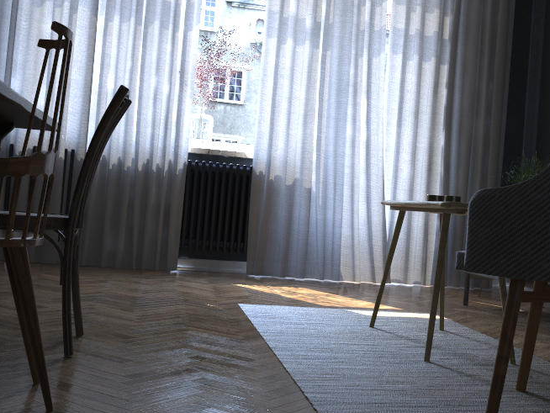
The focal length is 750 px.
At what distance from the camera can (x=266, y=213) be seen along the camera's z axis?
5.03 meters

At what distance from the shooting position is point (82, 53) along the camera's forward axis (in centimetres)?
491

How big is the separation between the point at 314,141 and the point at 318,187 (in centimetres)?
32

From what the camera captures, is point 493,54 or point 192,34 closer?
point 192,34

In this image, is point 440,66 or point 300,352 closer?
point 300,352

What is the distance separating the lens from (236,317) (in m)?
3.20

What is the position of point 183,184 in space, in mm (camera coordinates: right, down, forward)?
(-602, -147, 5013)

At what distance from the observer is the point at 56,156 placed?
1.73 metres

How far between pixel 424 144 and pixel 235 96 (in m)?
1.40

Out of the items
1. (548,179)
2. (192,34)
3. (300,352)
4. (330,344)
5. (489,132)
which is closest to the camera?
(548,179)

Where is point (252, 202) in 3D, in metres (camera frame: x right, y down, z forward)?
(-0.15, -0.03, 5.07)

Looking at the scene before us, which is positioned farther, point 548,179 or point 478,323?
point 478,323

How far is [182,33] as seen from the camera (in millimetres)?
4992

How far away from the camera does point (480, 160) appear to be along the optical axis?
5.25m

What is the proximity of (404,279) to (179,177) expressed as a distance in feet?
5.62

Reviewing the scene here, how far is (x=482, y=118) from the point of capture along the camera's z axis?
526 cm

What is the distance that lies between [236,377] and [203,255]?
10.2 ft

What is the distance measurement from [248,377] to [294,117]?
10.3ft

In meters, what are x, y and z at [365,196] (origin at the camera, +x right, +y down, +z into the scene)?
(0.63, -0.07, 5.16)

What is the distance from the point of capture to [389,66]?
520 centimetres

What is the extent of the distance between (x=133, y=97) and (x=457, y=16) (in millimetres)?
2335

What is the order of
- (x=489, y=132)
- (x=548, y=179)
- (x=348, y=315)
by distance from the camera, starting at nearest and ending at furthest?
(x=548, y=179), (x=348, y=315), (x=489, y=132)

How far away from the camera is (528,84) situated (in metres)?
5.54
